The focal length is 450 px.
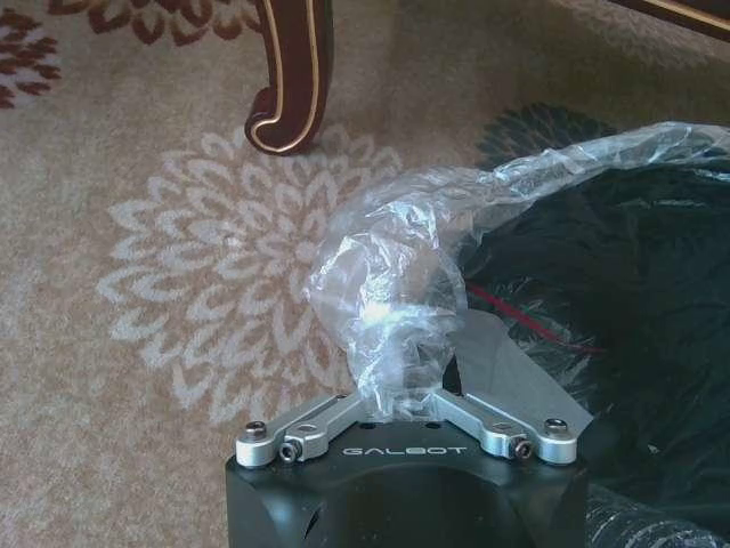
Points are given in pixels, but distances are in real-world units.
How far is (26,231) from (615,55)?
110.7 centimetres

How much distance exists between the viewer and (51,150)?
536mm

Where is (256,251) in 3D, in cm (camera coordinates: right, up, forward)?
(-13.3, 3.5, 54.0)

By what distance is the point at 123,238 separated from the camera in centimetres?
50.7

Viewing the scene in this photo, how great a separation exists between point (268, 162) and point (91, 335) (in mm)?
301

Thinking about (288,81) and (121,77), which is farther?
(121,77)

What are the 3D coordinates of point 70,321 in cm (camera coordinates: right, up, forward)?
(-30.2, -4.1, 45.3)

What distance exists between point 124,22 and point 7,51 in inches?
6.24

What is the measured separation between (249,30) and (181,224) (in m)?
0.38

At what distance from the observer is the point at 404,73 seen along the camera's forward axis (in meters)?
0.76

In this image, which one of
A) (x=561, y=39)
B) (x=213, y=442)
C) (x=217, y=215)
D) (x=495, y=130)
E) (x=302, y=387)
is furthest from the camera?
(x=561, y=39)

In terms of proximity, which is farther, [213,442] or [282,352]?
[282,352]

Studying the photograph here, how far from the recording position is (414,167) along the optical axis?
665 mm

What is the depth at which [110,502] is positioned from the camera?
0.39 metres

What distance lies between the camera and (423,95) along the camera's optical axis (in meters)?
0.74

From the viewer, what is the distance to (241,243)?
540 millimetres

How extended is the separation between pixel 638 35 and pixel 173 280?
113.5 cm

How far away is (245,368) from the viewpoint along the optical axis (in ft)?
1.55

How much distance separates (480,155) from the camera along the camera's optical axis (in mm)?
711

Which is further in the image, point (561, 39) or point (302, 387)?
point (561, 39)

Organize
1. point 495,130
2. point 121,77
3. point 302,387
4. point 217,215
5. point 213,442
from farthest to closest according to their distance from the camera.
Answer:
point 495,130, point 121,77, point 217,215, point 302,387, point 213,442

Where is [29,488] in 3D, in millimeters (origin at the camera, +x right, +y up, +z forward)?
(-291, -178, 384)

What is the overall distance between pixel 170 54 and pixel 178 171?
21.9cm
